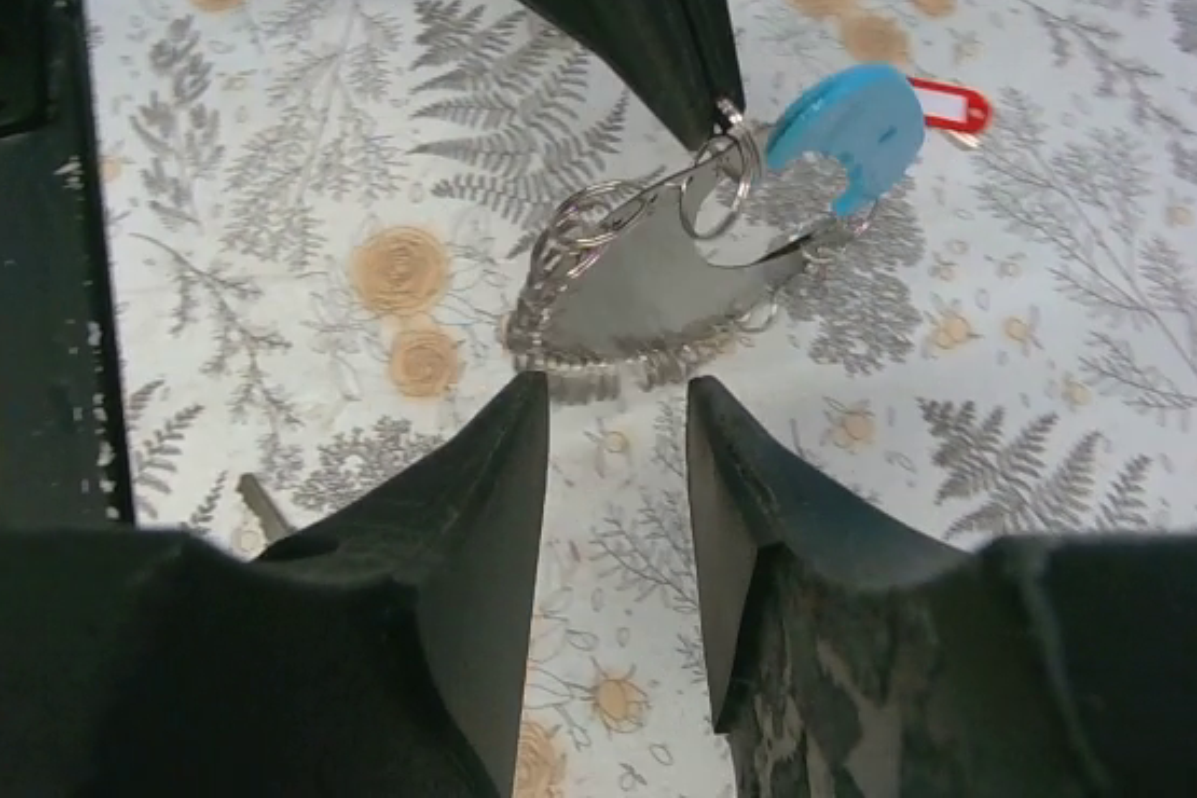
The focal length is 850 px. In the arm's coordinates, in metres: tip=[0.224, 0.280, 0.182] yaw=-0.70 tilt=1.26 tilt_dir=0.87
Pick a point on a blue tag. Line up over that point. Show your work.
Blue tag: at (859, 119)
Where the gripper would land: (612, 521)
Offset right in the picture ≈ 0.058 m
Offset up in the picture ≈ 0.075 m
Picture right, in the arm's axes = (cos(yaw), sin(yaw)) = (cos(-0.70), sin(-0.70)) = (0.765, -0.644)
Picture up, in the arm's axes = (-sin(yaw), cos(yaw)) = (0.644, 0.765)
Move = offset right × picture right + offset up × picture up = 0.058 × (0.765, -0.644) + 0.075 × (0.644, 0.765) = (0.093, 0.020) m
Target = tip + move = (0.224, 0.280) + (0.093, 0.020) = (0.317, 0.300) m
Length of the move = √(0.093² + 0.020²) = 0.095 m
Lined up before the move (within 0.02 m)? 0.095 ≥ 0.02, so no
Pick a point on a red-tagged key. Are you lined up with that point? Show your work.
Red-tagged key: at (954, 108)
Where the gripper would land: (612, 521)
Offset right in the picture ≈ 0.150 m
Offset up in the picture ≈ 0.177 m
Picture right, in the arm's axes = (cos(yaw), sin(yaw)) = (cos(-0.70), sin(-0.70)) = (0.765, -0.644)
Picture up, in the arm's axes = (-sin(yaw), cos(yaw)) = (0.644, 0.765)
Move = offset right × picture right + offset up × picture up = 0.150 × (0.765, -0.644) + 0.177 × (0.644, 0.765) = (0.229, 0.039) m
Target = tip + move = (0.224, 0.280) + (0.229, 0.039) = (0.453, 0.319) m
Length of the move = √(0.229² + 0.039²) = 0.232 m
Lined up (within 0.02 m)? 0.232 ≥ 0.02, so no
